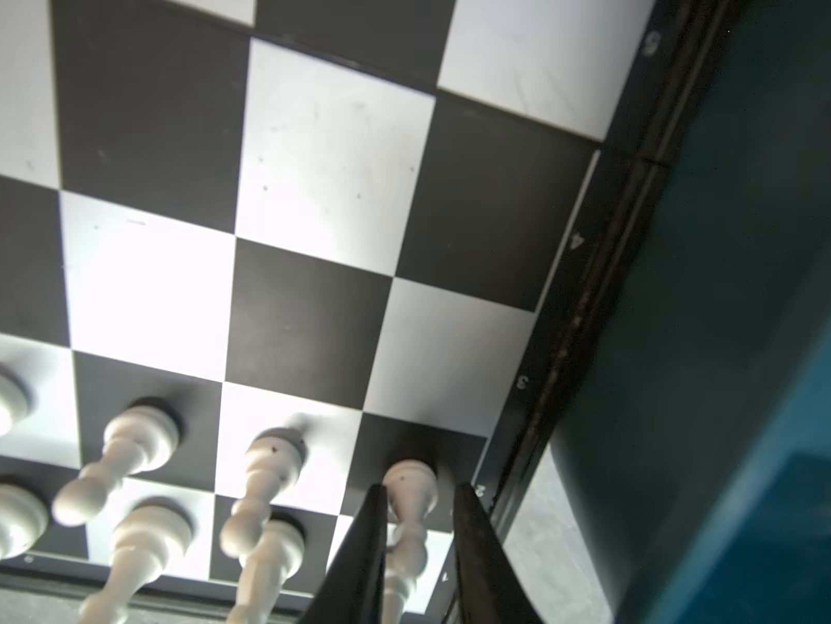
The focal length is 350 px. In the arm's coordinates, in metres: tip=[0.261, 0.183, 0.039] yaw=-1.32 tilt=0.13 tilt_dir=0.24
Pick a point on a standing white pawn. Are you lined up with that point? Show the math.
Standing white pawn: pixel (411, 479)
Going straight down, the gripper lands at: (415, 503)
Error right in the image: about -0.001 m
Error up in the image: about 0.007 m
Image right, in the arm's axes = (cos(yaw), sin(yaw)) = (cos(-1.32), sin(-1.32)) = (0.248, -0.969)
Image up, in the arm's axes = (-sin(yaw), cos(yaw)) = (0.969, 0.248)
Move = error right * image right + error up * image up = -0.001 * (0.248, -0.969) + 0.007 * (0.969, 0.248) = (0.007, 0.003) m
Goal = tip + move = (0.261, 0.183) + (0.007, 0.003) = (0.268, 0.186) m
Distance to move = sqrt(0.007^2 + 0.003^2) = 0.008 m
Lined up (within 0.02 m)? 0.008 < 0.02, so yes
